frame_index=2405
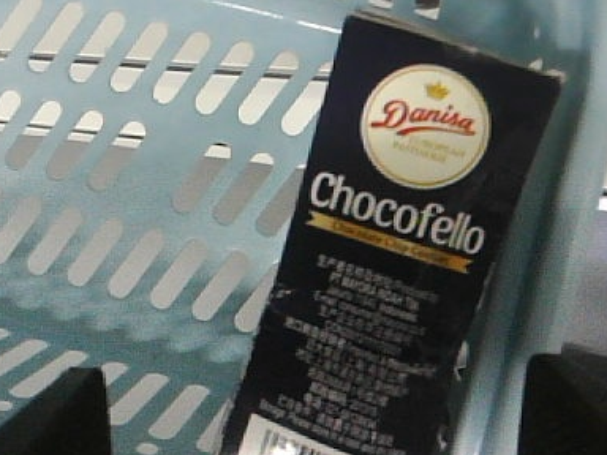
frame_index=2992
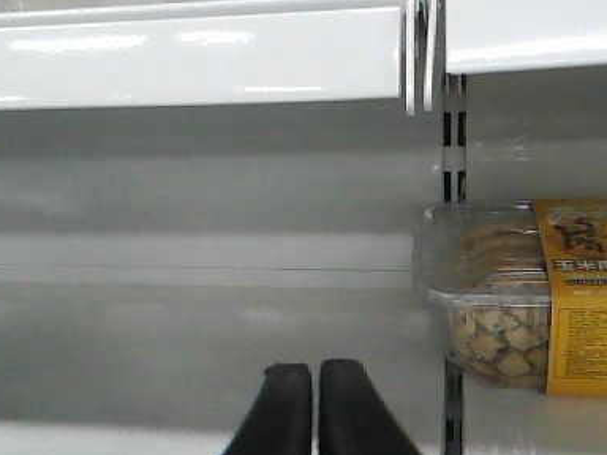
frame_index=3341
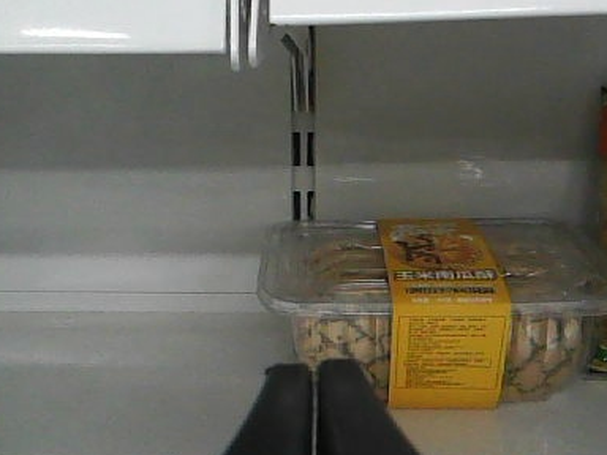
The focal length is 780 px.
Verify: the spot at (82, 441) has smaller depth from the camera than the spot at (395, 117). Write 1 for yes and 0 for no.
1
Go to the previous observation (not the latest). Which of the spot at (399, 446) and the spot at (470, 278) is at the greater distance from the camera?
The spot at (470, 278)
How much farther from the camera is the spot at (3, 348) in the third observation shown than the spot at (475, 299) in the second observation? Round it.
0.13 meters
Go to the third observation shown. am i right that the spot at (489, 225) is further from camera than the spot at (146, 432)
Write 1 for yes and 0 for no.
1
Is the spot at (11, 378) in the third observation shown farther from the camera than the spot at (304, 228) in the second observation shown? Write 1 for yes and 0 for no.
0
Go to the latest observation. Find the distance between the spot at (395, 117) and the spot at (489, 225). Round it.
Approx. 0.11 meters
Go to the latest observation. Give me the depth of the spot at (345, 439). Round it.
Approx. 0.09 meters
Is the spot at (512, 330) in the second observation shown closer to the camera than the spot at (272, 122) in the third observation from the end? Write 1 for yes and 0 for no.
0
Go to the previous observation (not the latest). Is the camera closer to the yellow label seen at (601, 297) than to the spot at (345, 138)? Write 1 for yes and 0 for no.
1
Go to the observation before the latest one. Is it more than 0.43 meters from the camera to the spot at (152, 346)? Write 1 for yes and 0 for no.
1
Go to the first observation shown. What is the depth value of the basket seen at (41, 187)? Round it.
Approx. 0.32 meters
